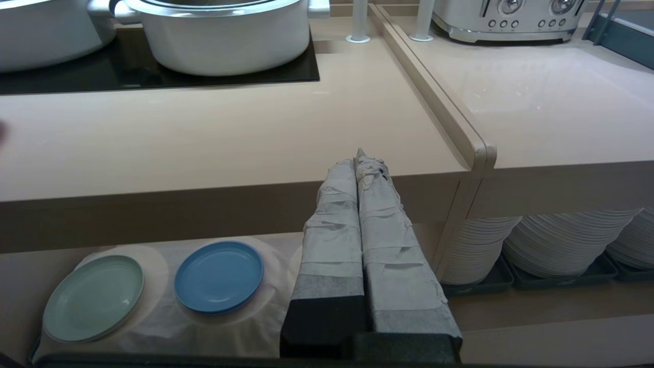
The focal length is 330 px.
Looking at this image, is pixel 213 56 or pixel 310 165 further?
pixel 213 56

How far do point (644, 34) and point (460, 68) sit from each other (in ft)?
1.200

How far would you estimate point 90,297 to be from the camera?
70.6cm

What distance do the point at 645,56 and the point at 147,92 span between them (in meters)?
0.928

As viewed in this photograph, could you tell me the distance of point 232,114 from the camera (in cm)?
48.8

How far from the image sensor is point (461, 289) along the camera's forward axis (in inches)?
29.98

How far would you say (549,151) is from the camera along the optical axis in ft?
1.365

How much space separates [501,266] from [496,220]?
25.7cm

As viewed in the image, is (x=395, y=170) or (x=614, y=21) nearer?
(x=395, y=170)

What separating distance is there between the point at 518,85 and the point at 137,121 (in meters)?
0.627

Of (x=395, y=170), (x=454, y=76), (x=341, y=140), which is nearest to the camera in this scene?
(x=395, y=170)

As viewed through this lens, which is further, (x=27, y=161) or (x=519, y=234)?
(x=519, y=234)

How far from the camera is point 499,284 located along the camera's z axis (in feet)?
2.514

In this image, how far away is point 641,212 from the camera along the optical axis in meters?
0.735

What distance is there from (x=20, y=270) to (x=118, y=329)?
0.231 m

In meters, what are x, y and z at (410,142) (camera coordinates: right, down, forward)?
(0.111, -0.058, 0.431)

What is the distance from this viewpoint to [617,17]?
0.672 m

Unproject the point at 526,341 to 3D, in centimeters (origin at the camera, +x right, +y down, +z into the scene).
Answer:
(49.0, 37.9, 78.4)

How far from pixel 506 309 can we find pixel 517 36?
618 millimetres

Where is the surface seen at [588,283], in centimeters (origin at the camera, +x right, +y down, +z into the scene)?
(65.3, 24.2, 79.3)

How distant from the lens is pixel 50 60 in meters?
0.602

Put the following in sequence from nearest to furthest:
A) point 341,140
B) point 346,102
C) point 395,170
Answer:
point 395,170 → point 341,140 → point 346,102

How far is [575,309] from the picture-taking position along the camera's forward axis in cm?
75.5
